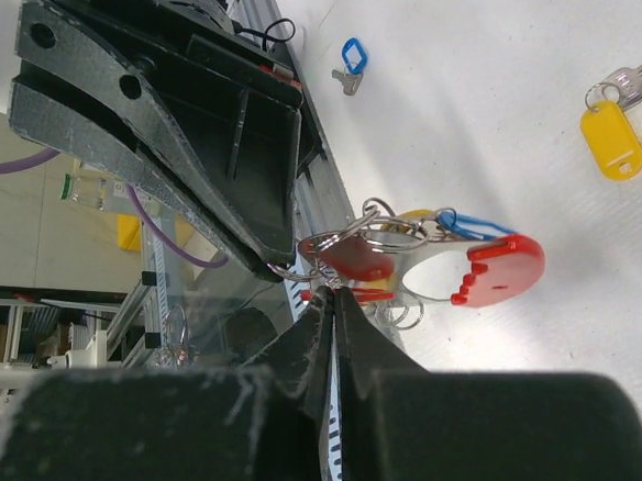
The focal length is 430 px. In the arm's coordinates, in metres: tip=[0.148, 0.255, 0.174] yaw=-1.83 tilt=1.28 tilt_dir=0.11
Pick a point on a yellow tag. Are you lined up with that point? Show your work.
Yellow tag: at (619, 155)
Going straight down, the gripper lands at: (390, 299)
Offset right in the picture: about 0.051 m
Offset up in the picture: about 0.082 m
Picture right, in the arm's axes = (cos(yaw), sin(yaw)) = (cos(-1.83), sin(-1.83)) = (-0.256, -0.967)
Picture up, in the arm's axes = (-sin(yaw), cos(yaw)) = (0.967, -0.256)
Move = offset right * picture right + offset up * picture up = 0.051 * (-0.256, -0.967) + 0.082 * (0.967, -0.256) = (0.066, -0.070) m
Goal = tip + move = (0.148, 0.255) + (0.066, -0.070) = (0.214, 0.185) m
Distance to move = sqrt(0.066^2 + (-0.070)^2) = 0.096 m
Lined up (within 0.02 m)? 0.096 >= 0.02, so no
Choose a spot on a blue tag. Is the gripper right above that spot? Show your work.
Blue tag: at (355, 67)
Going straight down, the gripper lands at: (390, 299)
Offset right in the picture: about -0.156 m
Offset up in the picture: about 0.244 m
Picture right, in the arm's axes = (cos(yaw), sin(yaw)) = (cos(-1.83), sin(-1.83)) = (-0.256, -0.967)
Picture up, in the arm's axes = (-sin(yaw), cos(yaw)) = (0.967, -0.256)
Move = offset right * picture right + offset up * picture up = -0.156 * (-0.256, -0.967) + 0.244 * (0.967, -0.256) = (0.276, 0.088) m
Goal = tip + move = (0.148, 0.255) + (0.276, 0.088) = (0.424, 0.343) m
Distance to move = sqrt(0.276^2 + 0.088^2) = 0.290 m
Lined up (within 0.02 m)? 0.290 >= 0.02, so no
